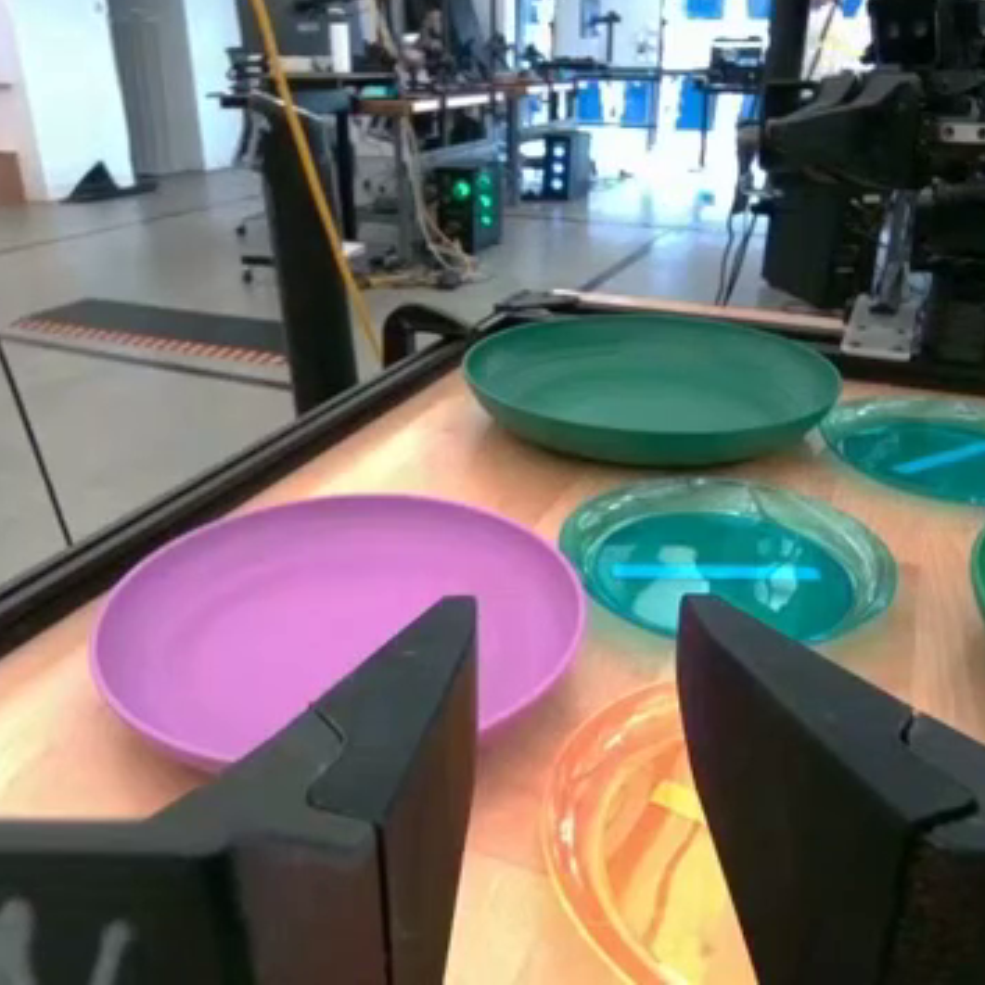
[INFO] L/R offset to the orange plate at (627, 833): right by 3 centimeters
[INFO] fingertip plane to the orange plate at (627, 833): 14 centimeters
